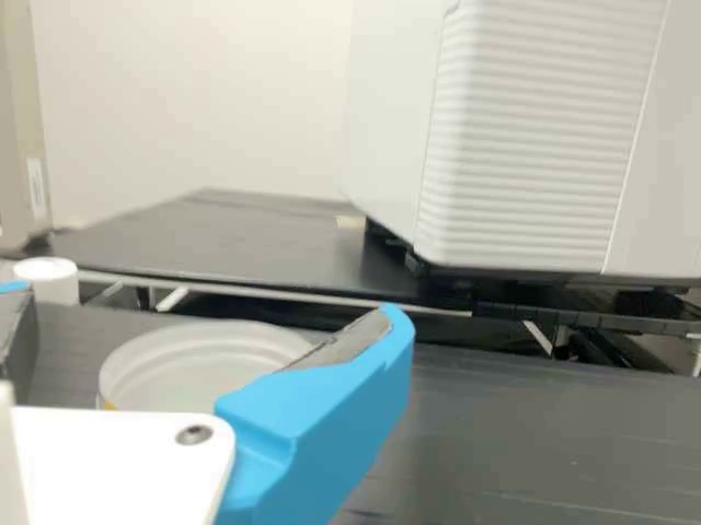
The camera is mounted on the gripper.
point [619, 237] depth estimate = 34.2 centimetres
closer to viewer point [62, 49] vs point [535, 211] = Point [535, 211]
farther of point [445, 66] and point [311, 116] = Point [311, 116]
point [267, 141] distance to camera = 108.5 centimetres
